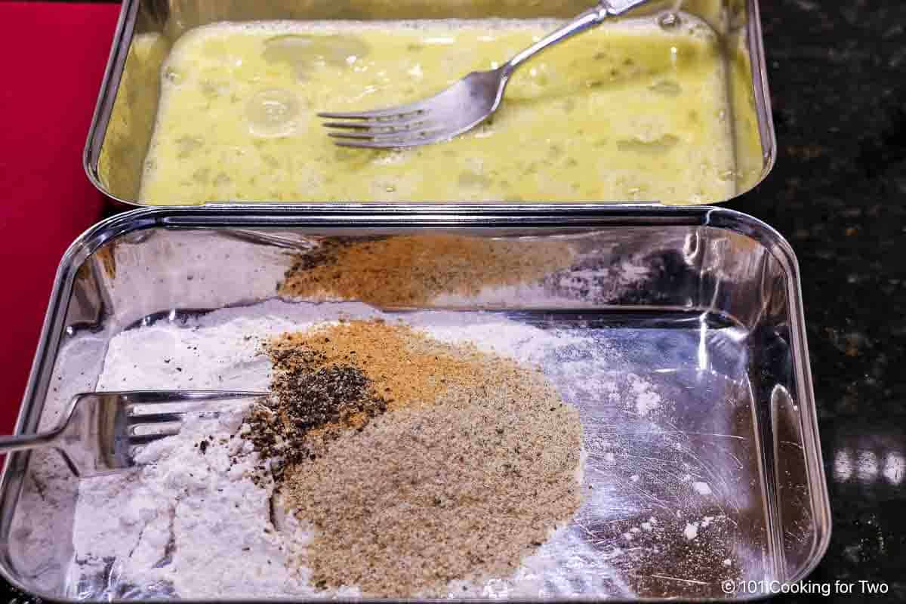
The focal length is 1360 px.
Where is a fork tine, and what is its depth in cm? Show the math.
Pixel: (385, 134)
Endpoints: (327, 135), (442, 128)
Apparent size = sqrt((442 - 327)^2 + (135 - 128)^2) = 115 px
Physical size: about 4.1 cm
Depth = focal length * physical size / apparent size = 1360 * 4.1 / 115 = 48.5 cm
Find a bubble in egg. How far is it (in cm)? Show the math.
Pixel: (272, 113)
Endpoints: (245, 117), (300, 109)
Apparent size = sqrt((300 - 245)^2 + (117 - 109)^2) = 56 px
Physical size: about 2.0 cm
Depth = focal length * physical size / apparent size = 1360 * 2.0 / 56 = 48.6 cm
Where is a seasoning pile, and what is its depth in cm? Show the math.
Pixel: (415, 457)
Endpoints: (254, 408), (575, 508)
Apparent size = sqrt((575 - 254)^2 + (508 - 408)^2) = 336 px
Physical size: about 10.2 cm
Depth = focal length * physical size / apparent size = 1360 * 10.2 / 336 = 41.3 cm
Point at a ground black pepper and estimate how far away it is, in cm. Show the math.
Pixel: (308, 407)
Endpoints: (254, 445), (361, 371)
Apparent size = sqrt((361 - 254)^2 + (445 - 371)^2) = 130 px
Physical size: about 4.0 cm
Depth = focal length * physical size / apparent size = 1360 * 4.0 / 130 = 41.8 cm
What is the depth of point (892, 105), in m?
0.501
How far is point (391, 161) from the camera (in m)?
0.486
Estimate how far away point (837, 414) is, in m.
0.436
